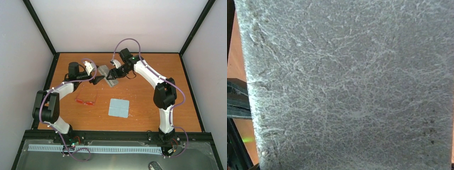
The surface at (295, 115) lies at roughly 7.2cm from the camera.
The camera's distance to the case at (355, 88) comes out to 6.9cm.
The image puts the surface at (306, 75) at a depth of 7.0cm.
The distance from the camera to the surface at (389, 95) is 6.9cm.
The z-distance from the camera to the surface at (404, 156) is 7.2cm.
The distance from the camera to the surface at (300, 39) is 6.8cm.
